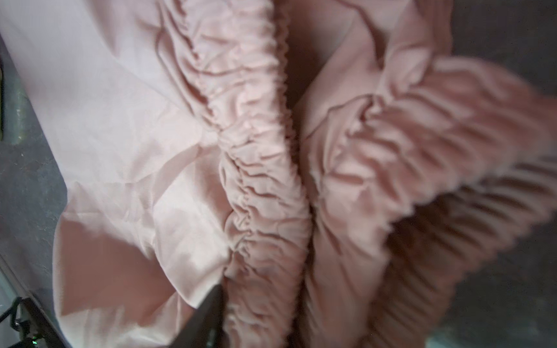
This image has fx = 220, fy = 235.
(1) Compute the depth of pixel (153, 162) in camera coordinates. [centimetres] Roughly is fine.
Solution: Depth: 14 cm.
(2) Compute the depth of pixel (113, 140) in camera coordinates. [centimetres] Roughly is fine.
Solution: Depth: 14 cm.
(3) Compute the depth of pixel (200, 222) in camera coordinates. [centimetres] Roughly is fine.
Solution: Depth: 11 cm.
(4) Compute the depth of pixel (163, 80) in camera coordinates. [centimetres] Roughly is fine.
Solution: Depth: 7 cm.
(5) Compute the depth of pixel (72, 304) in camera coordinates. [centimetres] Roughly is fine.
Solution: Depth: 13 cm.
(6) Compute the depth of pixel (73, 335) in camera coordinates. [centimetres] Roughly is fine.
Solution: Depth: 12 cm.
